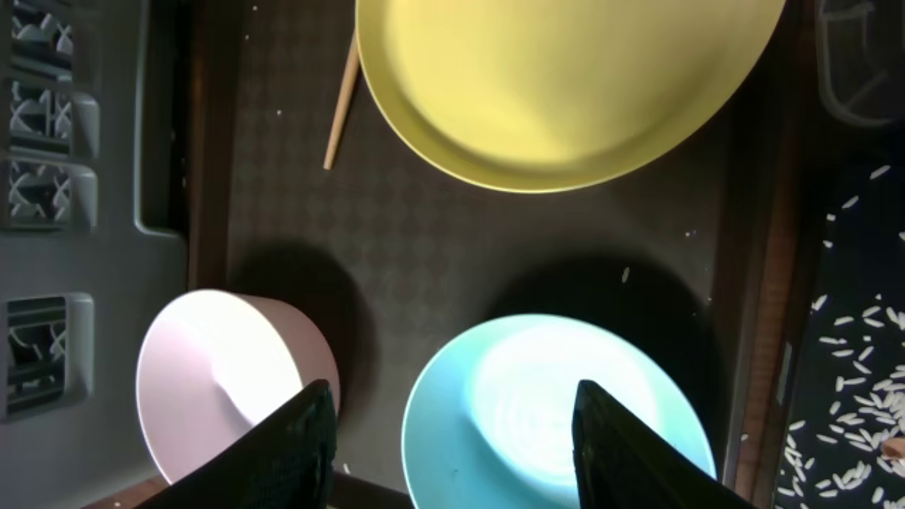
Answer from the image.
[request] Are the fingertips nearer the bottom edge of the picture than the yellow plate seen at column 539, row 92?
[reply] Yes.
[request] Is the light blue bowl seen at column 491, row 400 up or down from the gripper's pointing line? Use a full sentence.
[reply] For pointing at the light blue bowl seen at column 491, row 400, the required vertical shift in gripper coordinates is down.
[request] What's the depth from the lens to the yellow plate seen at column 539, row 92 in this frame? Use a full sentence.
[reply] From the lens, the yellow plate is about 21.5 centimeters away.
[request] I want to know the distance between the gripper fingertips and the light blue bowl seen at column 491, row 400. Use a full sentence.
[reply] The gap from the gripper tips to the light blue bowl is around 14.0 centimeters.
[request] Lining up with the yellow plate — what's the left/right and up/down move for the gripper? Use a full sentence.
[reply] To center the yellow plate on the tool axis, the gripper moves 4.2 centimeters to the right and 5.0 centimeters up.
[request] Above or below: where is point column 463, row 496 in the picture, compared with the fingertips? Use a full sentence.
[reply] In the picture, point column 463, row 496 is below the fingertips.
